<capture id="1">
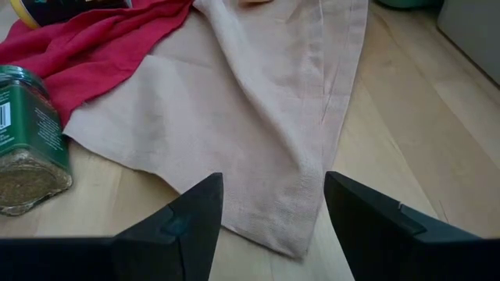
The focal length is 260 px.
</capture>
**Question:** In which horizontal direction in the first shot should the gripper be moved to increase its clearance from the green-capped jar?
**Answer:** right

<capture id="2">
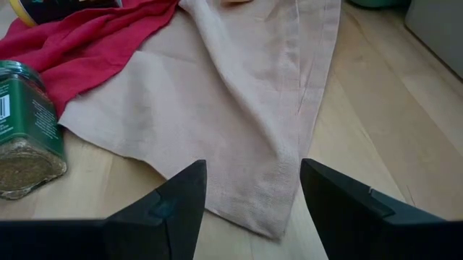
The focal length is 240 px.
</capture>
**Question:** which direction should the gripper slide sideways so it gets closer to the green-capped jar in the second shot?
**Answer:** left

